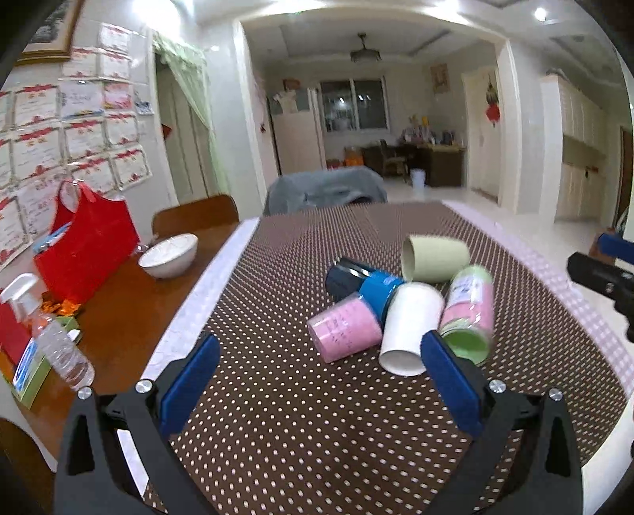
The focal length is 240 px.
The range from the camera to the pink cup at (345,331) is 9.8 inches.
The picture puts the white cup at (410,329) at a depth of 9.1 inches.
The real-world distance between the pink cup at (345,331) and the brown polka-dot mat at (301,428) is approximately 4.4 inches.
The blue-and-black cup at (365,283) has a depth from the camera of 11.9 inches.
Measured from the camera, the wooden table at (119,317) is 15.2 inches away.
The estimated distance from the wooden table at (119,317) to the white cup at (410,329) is 21.6 inches.
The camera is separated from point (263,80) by 111.4 inches.
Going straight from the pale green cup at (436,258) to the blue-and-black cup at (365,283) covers 4.9 inches.
